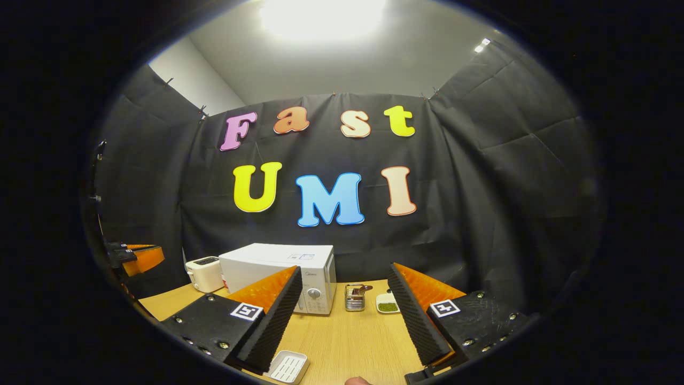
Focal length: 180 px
Could you check if the microwave @ x=278, y=257 is closer to the camera than 10 inches? True or false?
Answer:
False.
What distance is the dish @ x=387, y=303 from the camera at? A rough figure will do.
Answer:
Depth: 20 inches.
Has the spot at pixel x=285, y=72 got more than 30 inches of space between it and the camera? True or false?
Answer:
True.
Q: distance between the spot at pixel x=285, y=72 and the dish @ x=387, y=303? A rough figure will do.
Answer:
Roughly 104 inches in a straight line.
